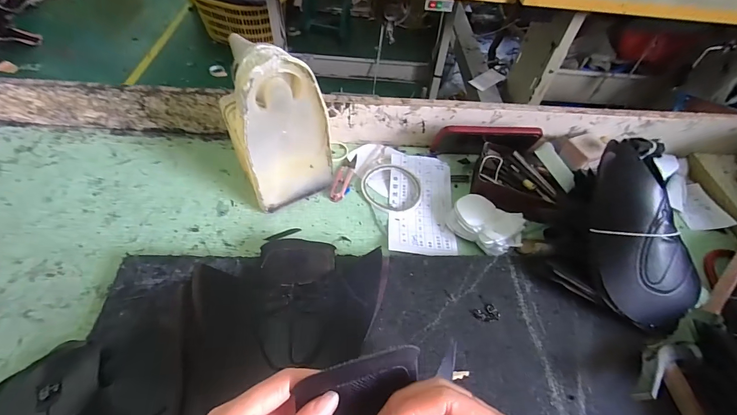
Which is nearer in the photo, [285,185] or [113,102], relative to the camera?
[285,185]

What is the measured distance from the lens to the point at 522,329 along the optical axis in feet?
1.220

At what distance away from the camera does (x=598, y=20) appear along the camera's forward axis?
1.504m

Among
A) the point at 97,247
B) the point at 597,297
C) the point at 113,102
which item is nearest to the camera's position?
the point at 597,297

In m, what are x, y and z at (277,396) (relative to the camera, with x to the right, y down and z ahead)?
(-0.057, 0.118, 0.211)

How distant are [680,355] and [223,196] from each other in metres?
0.587

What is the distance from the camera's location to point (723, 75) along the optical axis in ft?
4.054

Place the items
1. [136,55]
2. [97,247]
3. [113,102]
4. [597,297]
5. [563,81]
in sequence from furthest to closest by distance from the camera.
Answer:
[136,55], [563,81], [113,102], [97,247], [597,297]

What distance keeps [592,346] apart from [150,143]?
669 millimetres

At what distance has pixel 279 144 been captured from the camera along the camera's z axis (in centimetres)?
42.1

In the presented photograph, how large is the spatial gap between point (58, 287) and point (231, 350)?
0.235 metres

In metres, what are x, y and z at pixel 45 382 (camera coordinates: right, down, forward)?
(-0.293, 0.159, 0.310)

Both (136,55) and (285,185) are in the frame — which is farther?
(136,55)

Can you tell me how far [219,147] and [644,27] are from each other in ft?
5.668

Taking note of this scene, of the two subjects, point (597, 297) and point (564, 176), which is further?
point (564, 176)

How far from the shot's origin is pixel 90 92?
0.502 metres

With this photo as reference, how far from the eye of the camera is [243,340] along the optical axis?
0.340 m

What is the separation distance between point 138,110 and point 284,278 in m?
0.374

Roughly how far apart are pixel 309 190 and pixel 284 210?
0.151 ft

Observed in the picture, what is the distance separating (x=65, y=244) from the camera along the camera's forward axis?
1.397ft

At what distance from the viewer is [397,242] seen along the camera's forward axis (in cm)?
45.1

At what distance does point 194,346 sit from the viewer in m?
0.333

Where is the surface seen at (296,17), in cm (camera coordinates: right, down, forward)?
(-50.8, -134.0, 239.1)
